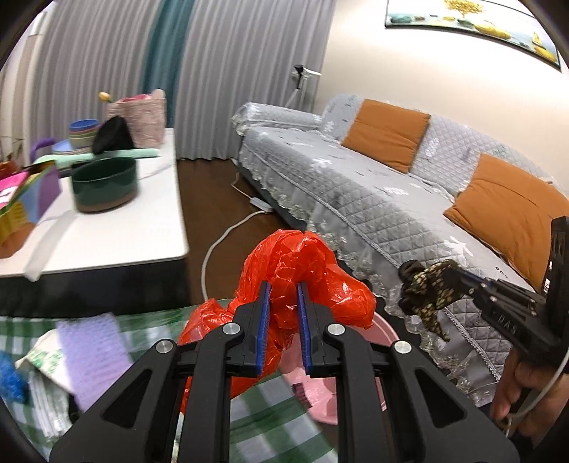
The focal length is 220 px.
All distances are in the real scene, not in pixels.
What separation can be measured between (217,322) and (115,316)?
0.234 meters

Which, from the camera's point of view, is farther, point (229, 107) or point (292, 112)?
point (229, 107)

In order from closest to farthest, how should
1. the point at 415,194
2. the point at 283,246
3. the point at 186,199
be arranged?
1. the point at 283,246
2. the point at 415,194
3. the point at 186,199

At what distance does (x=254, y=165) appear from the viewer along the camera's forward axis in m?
1.330

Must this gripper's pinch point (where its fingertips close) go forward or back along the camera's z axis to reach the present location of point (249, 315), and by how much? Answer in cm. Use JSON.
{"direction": "back", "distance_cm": 4.1}

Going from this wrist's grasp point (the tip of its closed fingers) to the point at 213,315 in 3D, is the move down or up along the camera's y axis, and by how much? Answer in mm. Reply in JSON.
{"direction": "down", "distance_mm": 18}

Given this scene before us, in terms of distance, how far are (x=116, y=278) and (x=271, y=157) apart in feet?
3.414

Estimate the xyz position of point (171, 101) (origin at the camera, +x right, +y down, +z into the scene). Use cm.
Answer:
(-98.3, -113.0, 146.4)

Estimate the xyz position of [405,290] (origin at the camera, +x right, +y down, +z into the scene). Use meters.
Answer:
(0.140, 0.067, 0.220)

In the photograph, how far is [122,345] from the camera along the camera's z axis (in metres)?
0.175

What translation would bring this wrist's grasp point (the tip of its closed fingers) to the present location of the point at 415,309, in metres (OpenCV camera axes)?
(0.152, 0.054, 0.079)

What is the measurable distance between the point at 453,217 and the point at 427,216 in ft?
0.423

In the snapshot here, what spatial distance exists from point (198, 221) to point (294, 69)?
181.7 cm

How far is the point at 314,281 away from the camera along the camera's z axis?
0.122m

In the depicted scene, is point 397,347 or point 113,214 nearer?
point 397,347

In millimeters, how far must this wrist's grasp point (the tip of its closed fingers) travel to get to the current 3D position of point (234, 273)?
701

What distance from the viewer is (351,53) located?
1424 millimetres

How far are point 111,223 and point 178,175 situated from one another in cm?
147.3

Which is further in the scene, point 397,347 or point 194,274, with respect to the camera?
point 194,274

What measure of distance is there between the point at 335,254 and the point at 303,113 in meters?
1.390

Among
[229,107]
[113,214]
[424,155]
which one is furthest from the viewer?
[229,107]

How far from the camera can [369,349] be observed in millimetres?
67

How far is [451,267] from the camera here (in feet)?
0.549

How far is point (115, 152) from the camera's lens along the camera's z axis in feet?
1.490

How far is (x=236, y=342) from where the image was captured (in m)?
0.073

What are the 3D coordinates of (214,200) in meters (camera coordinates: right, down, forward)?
(-0.424, -0.193, 1.271)

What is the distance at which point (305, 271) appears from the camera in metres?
0.118
